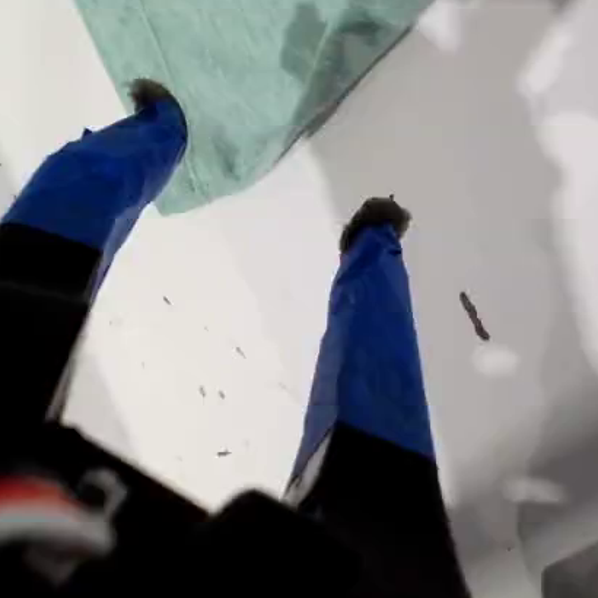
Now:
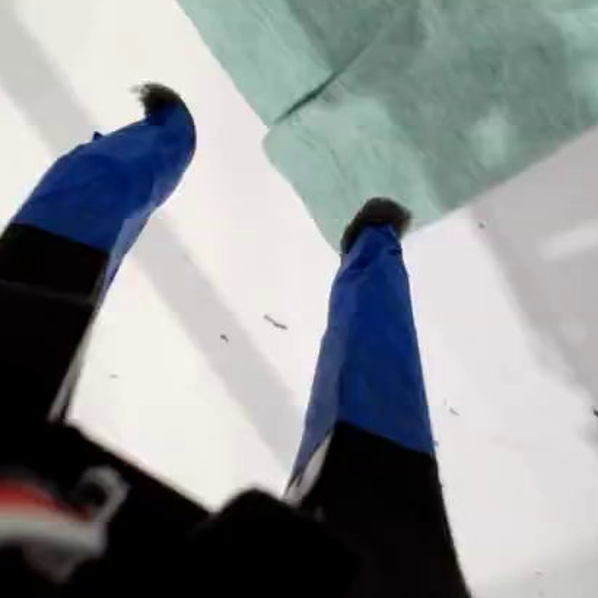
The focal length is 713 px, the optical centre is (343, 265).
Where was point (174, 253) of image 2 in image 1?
out of view
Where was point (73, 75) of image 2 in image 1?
out of view
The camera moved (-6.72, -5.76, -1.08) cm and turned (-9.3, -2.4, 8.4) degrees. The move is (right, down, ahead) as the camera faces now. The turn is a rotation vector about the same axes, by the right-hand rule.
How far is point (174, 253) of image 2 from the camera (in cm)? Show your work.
Same point in image 1: out of view, so can't triangulate
Depth by eye ≈ 29.3 cm
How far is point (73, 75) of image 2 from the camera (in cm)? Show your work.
Same point in image 1: out of view, so can't triangulate
Depth by eye ≈ 26.1 cm
